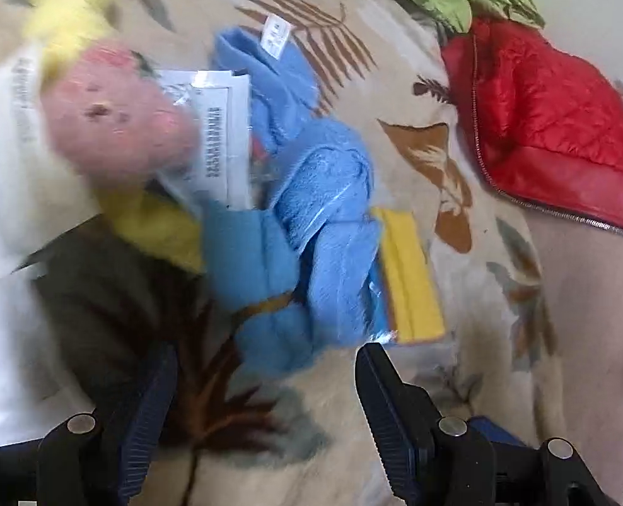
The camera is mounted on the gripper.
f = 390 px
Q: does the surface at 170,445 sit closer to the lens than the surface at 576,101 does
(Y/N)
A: Y
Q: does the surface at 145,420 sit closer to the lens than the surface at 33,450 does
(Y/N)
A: N
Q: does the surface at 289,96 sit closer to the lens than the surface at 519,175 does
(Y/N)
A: Y
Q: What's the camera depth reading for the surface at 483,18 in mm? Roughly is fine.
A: 410
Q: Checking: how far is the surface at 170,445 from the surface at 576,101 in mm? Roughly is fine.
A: 466
